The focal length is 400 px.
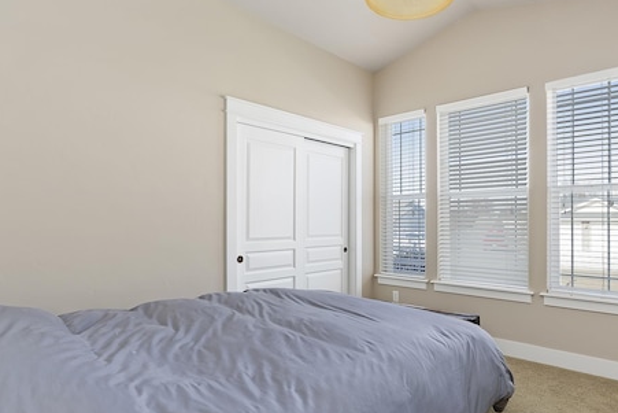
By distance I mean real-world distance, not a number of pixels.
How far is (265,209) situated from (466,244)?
73.5 inches

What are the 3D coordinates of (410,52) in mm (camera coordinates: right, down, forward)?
(1046, -1550, 4018)

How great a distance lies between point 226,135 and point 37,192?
49.4 inches

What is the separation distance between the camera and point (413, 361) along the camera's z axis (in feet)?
4.40

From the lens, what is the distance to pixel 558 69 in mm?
3002

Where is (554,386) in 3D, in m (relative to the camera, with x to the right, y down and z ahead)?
(1.70, 1.24, 2.52)

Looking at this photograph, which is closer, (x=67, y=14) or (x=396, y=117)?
(x=67, y=14)

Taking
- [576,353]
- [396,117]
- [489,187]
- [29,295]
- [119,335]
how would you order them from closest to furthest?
[119,335], [29,295], [576,353], [489,187], [396,117]

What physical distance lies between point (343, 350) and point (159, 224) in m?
1.84

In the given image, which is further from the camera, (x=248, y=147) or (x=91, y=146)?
(x=248, y=147)

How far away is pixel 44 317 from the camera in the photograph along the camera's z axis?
1.49 metres

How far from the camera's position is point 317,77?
3786mm

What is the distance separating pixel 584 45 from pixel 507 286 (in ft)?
6.46

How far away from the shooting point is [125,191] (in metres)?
2.62

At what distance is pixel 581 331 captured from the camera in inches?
110

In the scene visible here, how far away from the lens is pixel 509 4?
3.26 m

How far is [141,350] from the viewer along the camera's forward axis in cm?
136

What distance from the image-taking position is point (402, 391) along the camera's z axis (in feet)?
3.97

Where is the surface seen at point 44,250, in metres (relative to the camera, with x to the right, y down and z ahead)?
(-1.44, 0.25, 2.33)

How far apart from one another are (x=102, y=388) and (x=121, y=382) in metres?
0.10

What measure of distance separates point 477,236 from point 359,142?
5.05 feet

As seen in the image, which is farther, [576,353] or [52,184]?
[576,353]

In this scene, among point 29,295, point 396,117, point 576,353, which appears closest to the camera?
point 29,295
